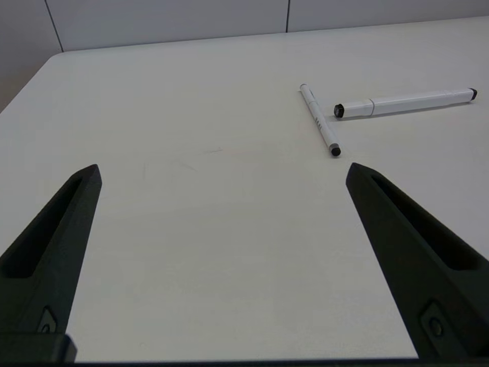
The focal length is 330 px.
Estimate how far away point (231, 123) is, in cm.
36.2
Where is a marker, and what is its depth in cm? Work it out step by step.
Pixel: (389, 105)
Opposite edges: (334, 111), (476, 95)
Span in pixels = sqrt((476 - 334)^2 + (111 - 95)^2) = 143 px
Physical span ≈ 15.5 cm
Depth = focal length * physical span / span in pixels = 330 * 15.5 / 143 = 35.8 cm
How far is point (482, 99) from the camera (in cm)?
35.8
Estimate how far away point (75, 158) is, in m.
0.334
